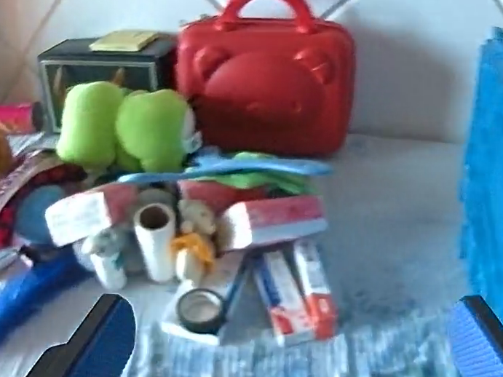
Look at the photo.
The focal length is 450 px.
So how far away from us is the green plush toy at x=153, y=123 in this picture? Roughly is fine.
It's about 61 cm away.
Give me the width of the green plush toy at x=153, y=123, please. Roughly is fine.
12 cm
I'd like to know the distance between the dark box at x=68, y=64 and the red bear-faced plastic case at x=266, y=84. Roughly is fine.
I get 39 cm.
